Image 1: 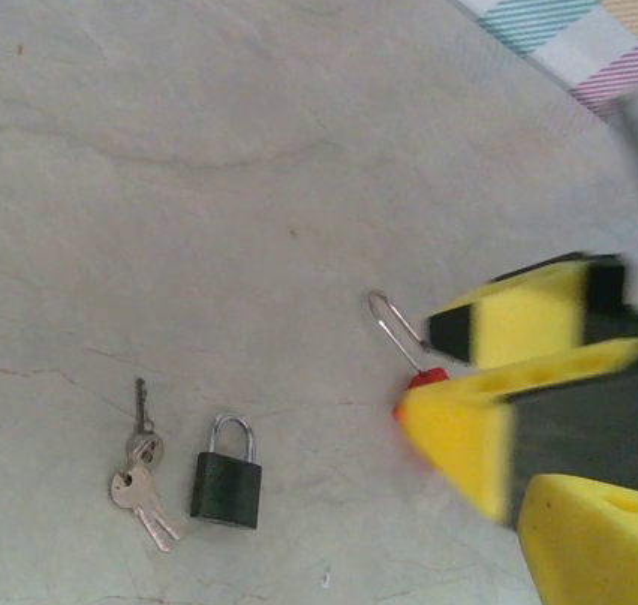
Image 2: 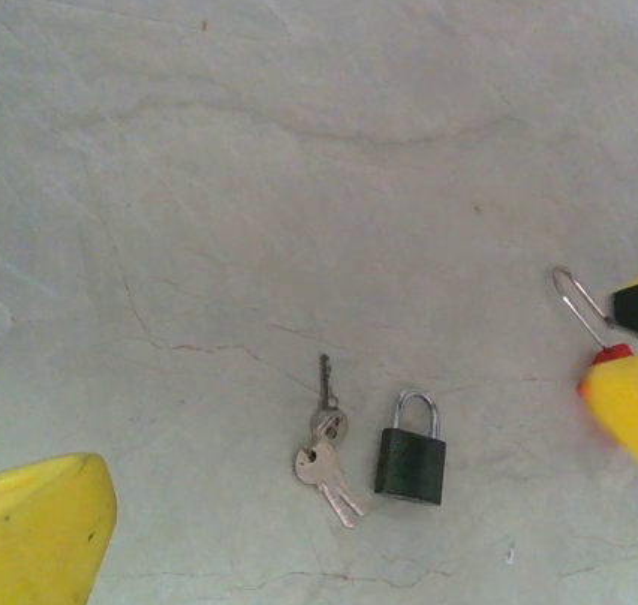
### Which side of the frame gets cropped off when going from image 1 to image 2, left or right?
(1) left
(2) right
2

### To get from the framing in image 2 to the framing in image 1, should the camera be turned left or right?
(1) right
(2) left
1

